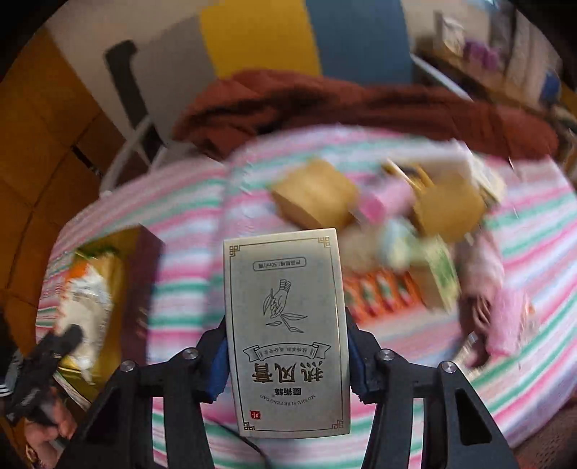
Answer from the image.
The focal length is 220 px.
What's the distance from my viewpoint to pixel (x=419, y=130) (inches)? ~11.5 inches
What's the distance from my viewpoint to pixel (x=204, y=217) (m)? ~0.336 metres
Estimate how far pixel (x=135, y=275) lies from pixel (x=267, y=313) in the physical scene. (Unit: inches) ~10.0 inches
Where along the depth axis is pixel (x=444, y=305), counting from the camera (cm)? ~17.2 centimetres
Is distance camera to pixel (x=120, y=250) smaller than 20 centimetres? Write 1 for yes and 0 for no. 0
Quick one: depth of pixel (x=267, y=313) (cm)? ~9.2 centimetres
